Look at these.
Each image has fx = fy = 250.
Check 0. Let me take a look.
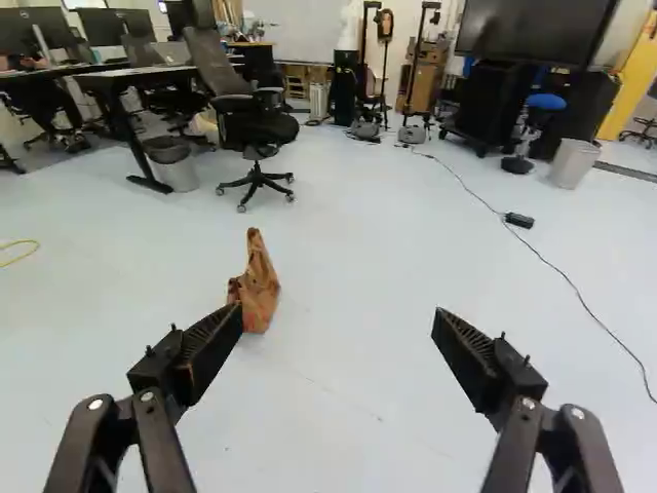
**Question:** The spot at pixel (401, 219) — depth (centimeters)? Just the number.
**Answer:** 188

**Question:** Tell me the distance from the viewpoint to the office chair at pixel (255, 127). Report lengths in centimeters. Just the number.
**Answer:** 164

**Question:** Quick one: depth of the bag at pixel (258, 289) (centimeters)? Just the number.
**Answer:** 109

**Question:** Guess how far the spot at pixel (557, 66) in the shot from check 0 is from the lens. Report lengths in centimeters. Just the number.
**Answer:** 216

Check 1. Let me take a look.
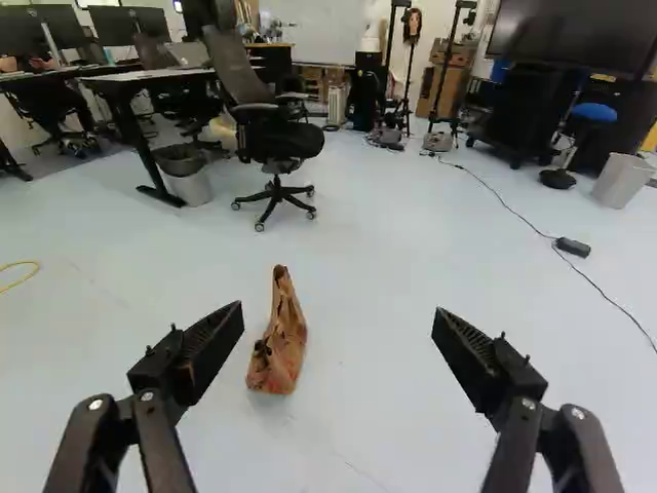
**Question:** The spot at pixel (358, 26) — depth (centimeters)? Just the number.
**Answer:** 392

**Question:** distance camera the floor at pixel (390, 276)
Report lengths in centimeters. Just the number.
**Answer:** 142

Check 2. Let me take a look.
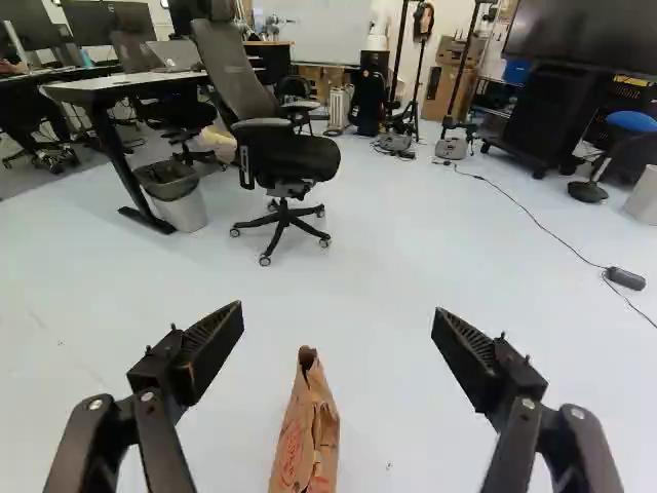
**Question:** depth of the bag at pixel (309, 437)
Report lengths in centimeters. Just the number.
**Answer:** 57

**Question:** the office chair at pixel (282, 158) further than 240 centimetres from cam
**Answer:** No.

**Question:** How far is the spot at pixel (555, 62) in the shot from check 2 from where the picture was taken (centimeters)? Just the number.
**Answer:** 221

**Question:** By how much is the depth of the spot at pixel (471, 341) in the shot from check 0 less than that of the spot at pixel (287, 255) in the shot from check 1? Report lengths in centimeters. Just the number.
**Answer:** 142

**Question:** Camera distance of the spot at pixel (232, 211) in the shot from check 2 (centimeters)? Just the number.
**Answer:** 193

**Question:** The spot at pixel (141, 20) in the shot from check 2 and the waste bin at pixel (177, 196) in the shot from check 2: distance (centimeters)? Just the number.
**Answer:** 174

